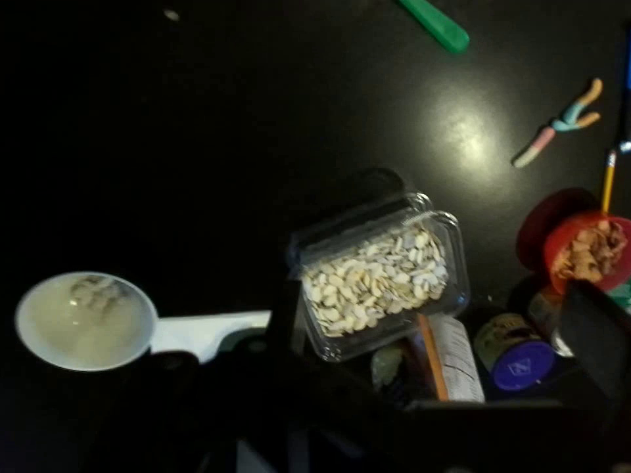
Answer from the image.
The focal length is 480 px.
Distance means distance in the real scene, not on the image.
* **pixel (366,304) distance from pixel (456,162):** 0.190 m
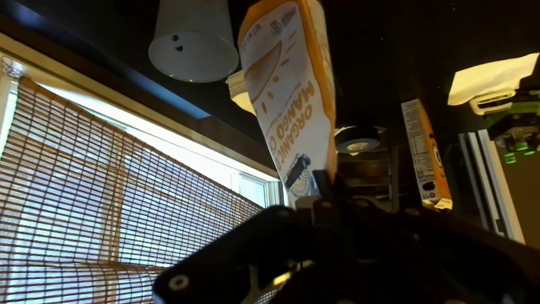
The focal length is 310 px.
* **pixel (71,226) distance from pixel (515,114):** 1.443 m
